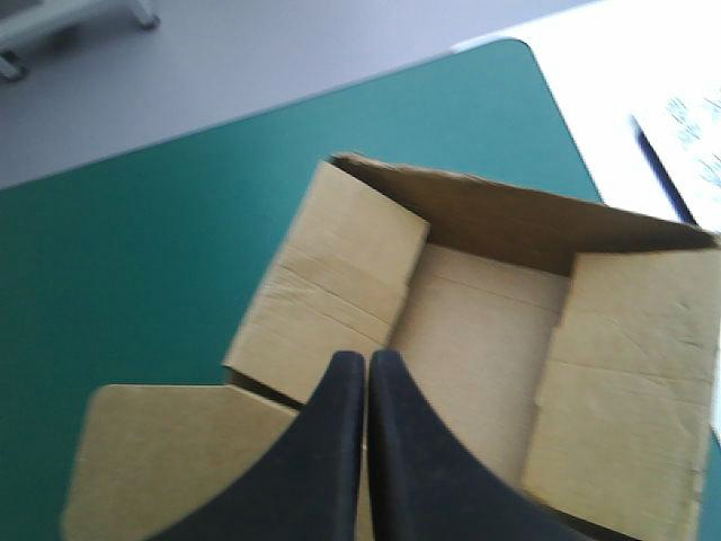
The photo places the box near (474,328) at a depth of 471 mm.
The spot at pixel (290,514) appears at a camera distance of 63 mm.
Between the spot at pixel (348,99) and the spot at pixel (513,276), the more distant from the lens is the spot at pixel (348,99).
Relative to the camera, the spot at pixel (161,37) sits at a depth of 2147 mm.
Looking through the camera, the spot at pixel (73,111) is about 2084 mm away.
The camera depth at the spot at pixel (178,274) is 583 mm.
As the crow flies, the spot at pixel (290,514) to the box near (474,328) is 423 mm.
The camera depth at the spot at pixel (210,310) is 552 mm.
